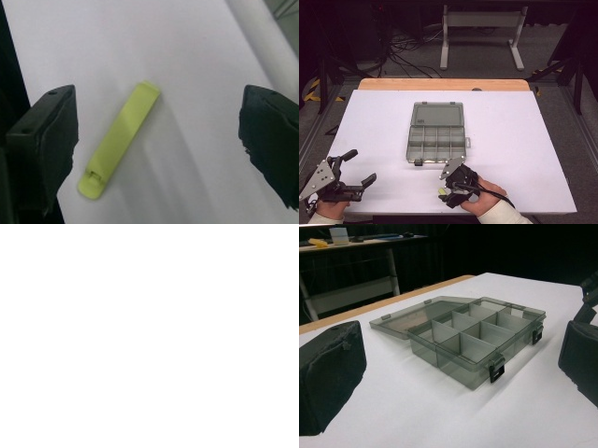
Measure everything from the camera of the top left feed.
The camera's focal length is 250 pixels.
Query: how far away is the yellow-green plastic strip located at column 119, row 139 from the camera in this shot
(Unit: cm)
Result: It's roughly 12.9 cm from the lens.
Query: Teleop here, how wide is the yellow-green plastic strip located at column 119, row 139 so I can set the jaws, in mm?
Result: 13 mm wide.
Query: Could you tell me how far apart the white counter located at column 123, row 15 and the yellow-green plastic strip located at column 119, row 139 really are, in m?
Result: It comes to 0.077 m.
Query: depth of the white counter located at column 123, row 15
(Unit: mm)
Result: Approximately 159 mm.
